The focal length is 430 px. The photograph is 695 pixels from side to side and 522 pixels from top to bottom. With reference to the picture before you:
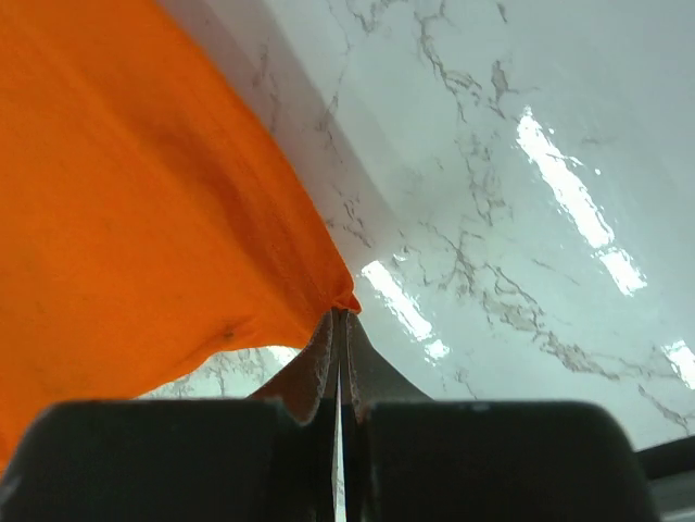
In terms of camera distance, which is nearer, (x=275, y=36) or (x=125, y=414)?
(x=125, y=414)

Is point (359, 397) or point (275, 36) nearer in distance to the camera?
point (359, 397)

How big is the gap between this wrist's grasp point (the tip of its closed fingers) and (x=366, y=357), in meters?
0.049

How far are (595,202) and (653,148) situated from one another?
0.025m

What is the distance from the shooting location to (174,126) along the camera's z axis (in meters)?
0.190

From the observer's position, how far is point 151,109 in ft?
0.621

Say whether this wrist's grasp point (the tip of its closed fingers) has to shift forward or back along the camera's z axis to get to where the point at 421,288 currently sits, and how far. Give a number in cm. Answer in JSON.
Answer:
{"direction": "forward", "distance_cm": 4.2}

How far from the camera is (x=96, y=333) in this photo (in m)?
0.254

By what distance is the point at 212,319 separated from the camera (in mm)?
226

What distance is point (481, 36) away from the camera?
148 mm

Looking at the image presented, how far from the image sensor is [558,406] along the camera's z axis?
0.110 feet

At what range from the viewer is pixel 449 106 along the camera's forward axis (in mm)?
160

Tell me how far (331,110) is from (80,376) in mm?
239

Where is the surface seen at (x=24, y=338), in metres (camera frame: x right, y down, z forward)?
(-0.206, 0.049, 0.270)

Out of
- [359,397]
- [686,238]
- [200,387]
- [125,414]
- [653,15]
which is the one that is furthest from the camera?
[200,387]

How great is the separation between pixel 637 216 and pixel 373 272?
0.347ft

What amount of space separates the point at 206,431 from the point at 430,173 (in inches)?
6.05

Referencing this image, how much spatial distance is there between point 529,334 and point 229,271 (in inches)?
5.62

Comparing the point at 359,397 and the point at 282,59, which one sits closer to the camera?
the point at 359,397

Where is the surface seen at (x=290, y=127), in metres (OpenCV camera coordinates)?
(-0.023, -0.057, 0.180)

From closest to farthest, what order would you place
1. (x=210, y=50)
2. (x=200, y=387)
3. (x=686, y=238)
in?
(x=686, y=238), (x=210, y=50), (x=200, y=387)

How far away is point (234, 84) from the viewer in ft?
0.588

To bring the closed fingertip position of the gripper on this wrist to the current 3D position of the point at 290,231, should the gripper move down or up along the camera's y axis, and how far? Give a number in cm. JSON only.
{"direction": "up", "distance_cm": 3.4}

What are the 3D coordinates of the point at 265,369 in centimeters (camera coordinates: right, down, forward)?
(-4.4, 5.9, 23.6)

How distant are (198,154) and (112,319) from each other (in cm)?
11.9

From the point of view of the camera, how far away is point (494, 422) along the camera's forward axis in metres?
0.033

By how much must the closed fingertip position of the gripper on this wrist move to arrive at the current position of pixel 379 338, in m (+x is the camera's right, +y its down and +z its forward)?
(0.019, 0.017, 0.058)
